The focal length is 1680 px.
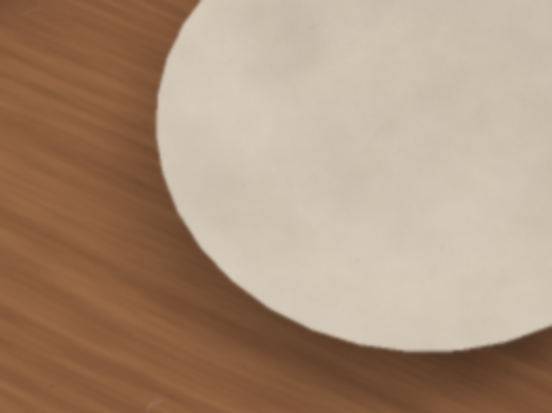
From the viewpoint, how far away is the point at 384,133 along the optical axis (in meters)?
0.639

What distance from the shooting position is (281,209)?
621mm

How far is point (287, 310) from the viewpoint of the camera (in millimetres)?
580

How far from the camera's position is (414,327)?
0.581 m

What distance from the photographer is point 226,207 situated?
611 mm

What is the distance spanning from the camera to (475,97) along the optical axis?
0.646 metres

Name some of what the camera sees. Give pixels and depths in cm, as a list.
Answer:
- plate (418,129): 63.9 cm

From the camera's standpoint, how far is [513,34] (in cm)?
65.7
